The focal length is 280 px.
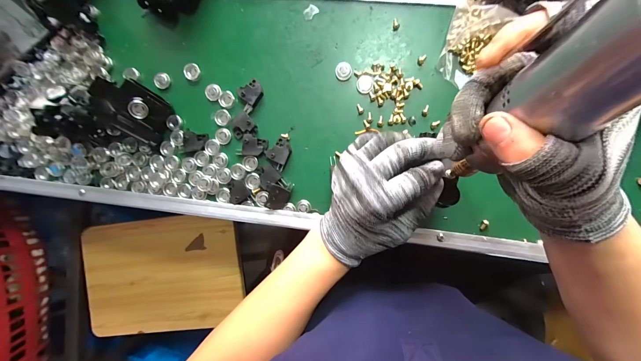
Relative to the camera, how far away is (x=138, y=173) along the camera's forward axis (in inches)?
13.30

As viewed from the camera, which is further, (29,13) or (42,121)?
(29,13)

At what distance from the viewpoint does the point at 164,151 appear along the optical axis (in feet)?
1.100

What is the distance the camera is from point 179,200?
33.2 centimetres

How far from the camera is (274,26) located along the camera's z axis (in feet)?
1.065

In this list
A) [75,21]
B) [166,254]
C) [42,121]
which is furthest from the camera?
[166,254]

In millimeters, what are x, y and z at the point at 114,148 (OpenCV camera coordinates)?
(-249, -39, 337)

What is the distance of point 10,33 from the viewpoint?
0.336m

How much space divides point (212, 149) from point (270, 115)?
80 millimetres

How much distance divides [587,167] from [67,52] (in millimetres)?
498

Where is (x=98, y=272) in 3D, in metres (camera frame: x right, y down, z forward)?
(-0.453, 0.187, 0.569)

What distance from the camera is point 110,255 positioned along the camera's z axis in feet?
1.865

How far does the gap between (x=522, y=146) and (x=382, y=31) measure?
0.246m

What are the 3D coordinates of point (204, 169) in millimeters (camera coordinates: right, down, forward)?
(-138, -13, 331)

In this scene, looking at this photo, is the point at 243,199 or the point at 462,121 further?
the point at 243,199

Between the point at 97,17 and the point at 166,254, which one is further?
the point at 166,254

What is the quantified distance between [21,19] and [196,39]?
0.197 metres

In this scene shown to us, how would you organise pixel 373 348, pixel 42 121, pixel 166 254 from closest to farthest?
1. pixel 373 348
2. pixel 42 121
3. pixel 166 254

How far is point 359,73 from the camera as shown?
0.316 meters

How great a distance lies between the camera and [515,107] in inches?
5.22

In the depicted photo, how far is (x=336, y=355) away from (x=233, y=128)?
9.91 inches

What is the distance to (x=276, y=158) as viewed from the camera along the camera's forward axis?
0.320 meters

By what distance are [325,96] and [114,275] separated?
1.891 ft
